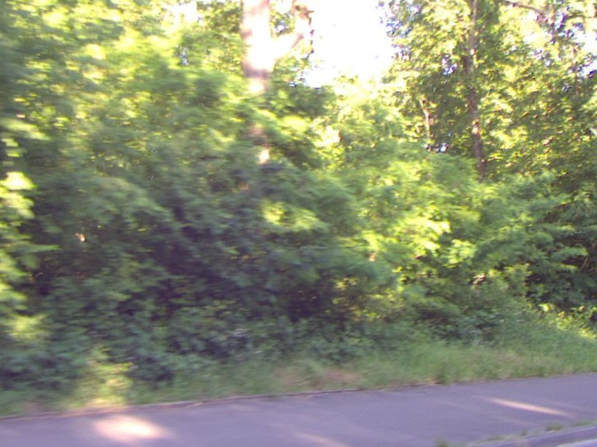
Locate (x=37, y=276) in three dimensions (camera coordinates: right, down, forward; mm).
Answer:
(-4038, 765, 12389)

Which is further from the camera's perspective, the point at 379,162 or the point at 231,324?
the point at 379,162

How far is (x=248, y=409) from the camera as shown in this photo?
10.3 metres

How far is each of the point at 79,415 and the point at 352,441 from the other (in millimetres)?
3026

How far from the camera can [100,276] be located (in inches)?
468

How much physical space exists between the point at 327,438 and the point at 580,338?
47.8 feet

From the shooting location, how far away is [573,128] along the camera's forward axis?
28006mm

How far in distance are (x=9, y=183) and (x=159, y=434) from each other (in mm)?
3407

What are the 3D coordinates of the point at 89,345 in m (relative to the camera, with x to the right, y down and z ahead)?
(-2.86, 1.60, 11.02)

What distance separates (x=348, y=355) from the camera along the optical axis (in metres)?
14.7

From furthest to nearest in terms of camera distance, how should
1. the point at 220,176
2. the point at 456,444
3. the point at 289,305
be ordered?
the point at 289,305, the point at 220,176, the point at 456,444

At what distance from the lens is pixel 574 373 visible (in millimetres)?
18020

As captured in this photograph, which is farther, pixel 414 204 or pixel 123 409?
pixel 414 204

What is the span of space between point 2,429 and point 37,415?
0.86 metres

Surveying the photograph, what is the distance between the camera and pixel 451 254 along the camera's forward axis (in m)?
18.0

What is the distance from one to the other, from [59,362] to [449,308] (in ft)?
35.5

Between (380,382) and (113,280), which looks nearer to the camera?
(113,280)

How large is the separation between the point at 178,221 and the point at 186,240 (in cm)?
67

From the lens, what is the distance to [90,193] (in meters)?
10.7

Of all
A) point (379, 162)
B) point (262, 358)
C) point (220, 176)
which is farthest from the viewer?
point (379, 162)

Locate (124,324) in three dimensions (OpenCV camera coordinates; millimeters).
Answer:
(-2502, 1395, 11703)

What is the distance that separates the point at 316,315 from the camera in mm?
15359

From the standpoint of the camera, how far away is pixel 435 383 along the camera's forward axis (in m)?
14.6
